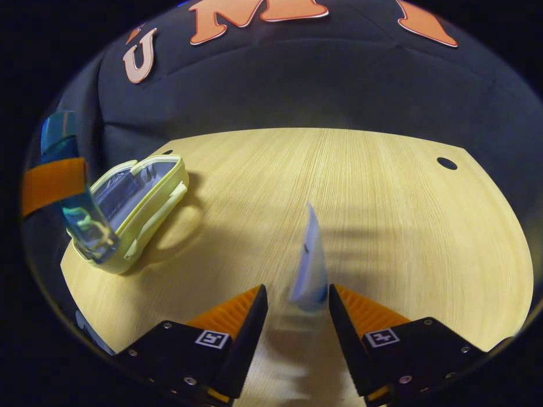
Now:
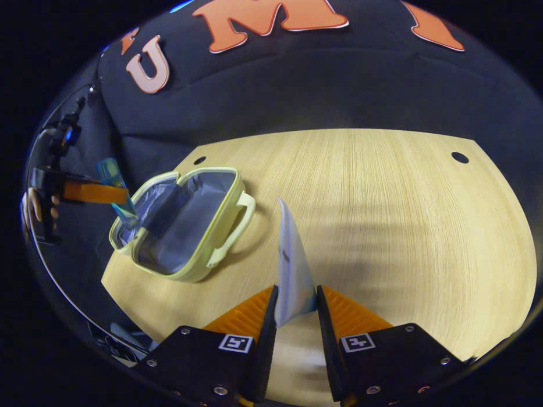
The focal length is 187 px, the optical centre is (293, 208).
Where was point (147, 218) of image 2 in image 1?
[100, 206]
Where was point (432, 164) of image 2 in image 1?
[412, 167]
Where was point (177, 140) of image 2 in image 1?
[151, 132]
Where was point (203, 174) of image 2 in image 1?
[157, 164]
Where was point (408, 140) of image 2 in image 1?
[387, 142]
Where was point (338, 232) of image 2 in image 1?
[275, 237]
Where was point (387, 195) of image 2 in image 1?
[349, 197]
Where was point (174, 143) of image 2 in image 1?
[149, 135]
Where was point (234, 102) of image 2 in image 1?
[206, 94]
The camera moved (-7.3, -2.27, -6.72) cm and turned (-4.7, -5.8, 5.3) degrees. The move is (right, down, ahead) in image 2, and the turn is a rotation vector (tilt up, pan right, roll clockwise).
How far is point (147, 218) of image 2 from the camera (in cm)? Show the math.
In image 1: (100, 206)
Lens distortion: too large to triangulate
Estimated depth ≈ 34.5 cm
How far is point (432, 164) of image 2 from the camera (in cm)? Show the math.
In image 1: (412, 167)
Lens distortion: too large to triangulate
Estimated depth ≈ 35.8 cm
